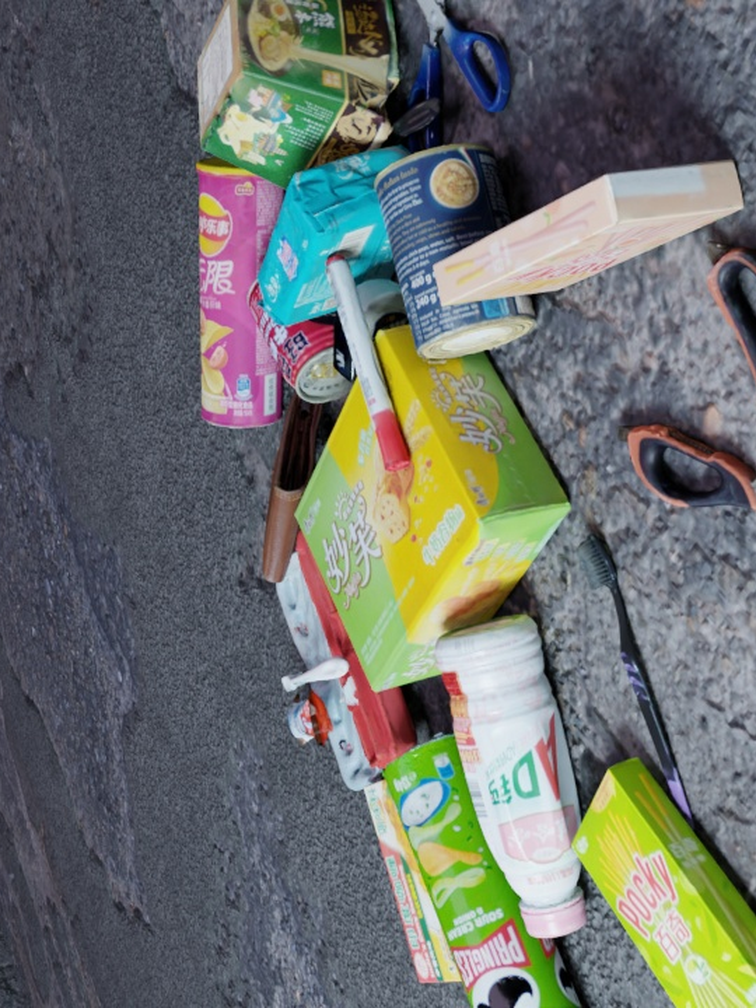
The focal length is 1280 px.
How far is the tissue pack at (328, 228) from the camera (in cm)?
86.4
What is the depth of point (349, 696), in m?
1.016
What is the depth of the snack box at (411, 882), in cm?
97.7
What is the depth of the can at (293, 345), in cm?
95.7
